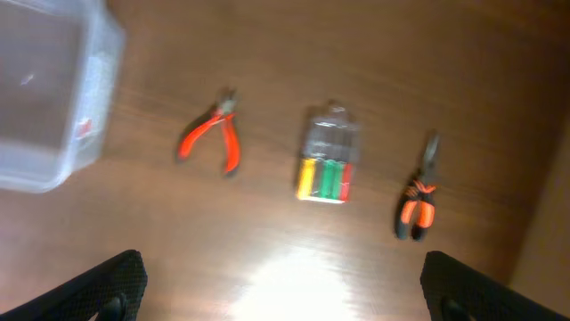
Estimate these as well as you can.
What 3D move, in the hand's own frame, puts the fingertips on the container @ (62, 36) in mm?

Estimate: 253 millimetres to the left, 64 millimetres up and 282 millimetres forward.

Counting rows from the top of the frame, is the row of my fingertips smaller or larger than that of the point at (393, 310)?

The row number is smaller for the fingertips.

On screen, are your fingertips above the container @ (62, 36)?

No.

